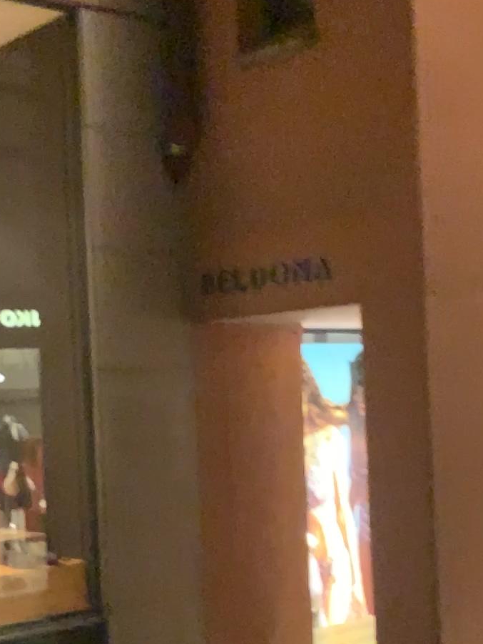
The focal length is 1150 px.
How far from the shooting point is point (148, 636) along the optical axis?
189 inches

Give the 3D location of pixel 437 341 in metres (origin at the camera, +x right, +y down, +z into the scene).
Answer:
(0.73, 0.08, 4.40)

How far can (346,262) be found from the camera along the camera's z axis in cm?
436

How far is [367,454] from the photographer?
4.24 meters

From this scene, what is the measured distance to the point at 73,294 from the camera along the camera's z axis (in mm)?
4709

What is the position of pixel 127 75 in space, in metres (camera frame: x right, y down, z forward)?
(-0.49, -1.06, 4.98)

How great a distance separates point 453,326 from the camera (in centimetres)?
443

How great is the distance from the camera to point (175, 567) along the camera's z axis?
4.87m

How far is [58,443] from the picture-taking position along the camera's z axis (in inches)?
184

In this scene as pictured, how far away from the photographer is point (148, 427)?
487 centimetres

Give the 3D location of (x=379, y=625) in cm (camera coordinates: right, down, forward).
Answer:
(50, 112, 425)

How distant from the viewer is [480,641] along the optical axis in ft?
14.4

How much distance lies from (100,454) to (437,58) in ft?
6.78
